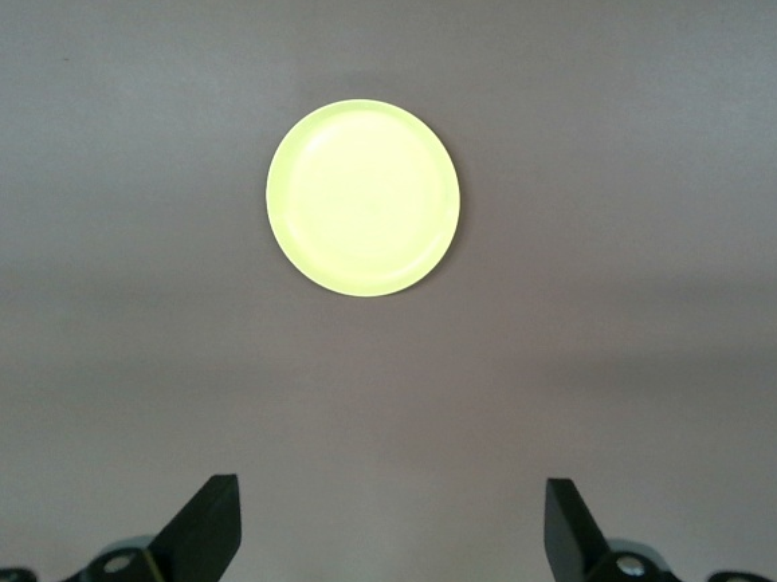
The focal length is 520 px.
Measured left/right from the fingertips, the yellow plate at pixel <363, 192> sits 5.3 centimetres to the left.
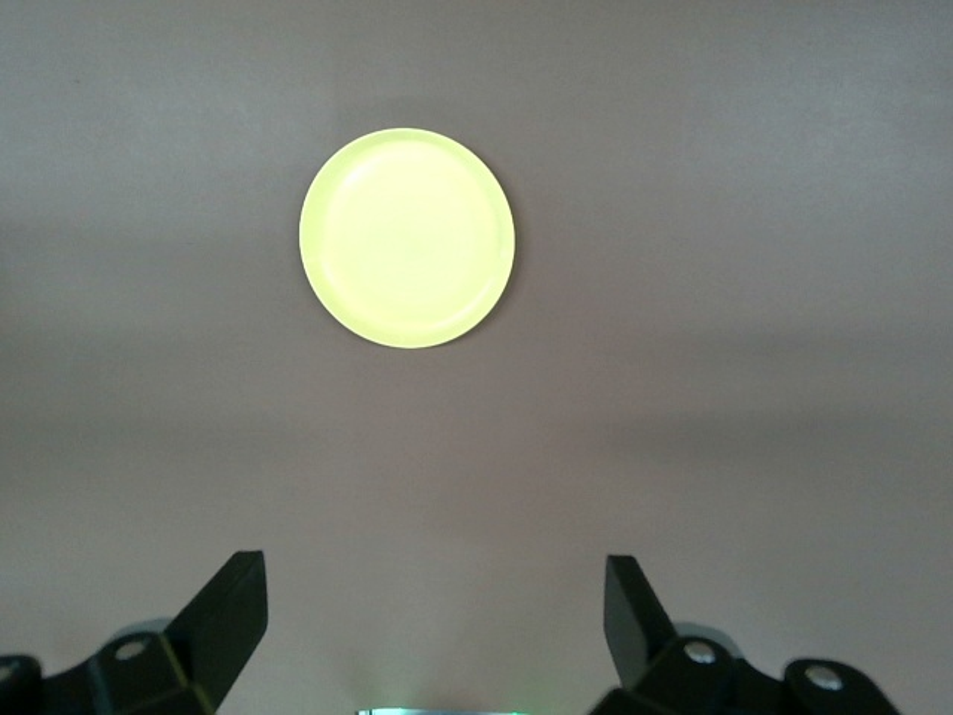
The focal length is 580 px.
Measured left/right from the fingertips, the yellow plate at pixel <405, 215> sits 5.0 centimetres to the left.
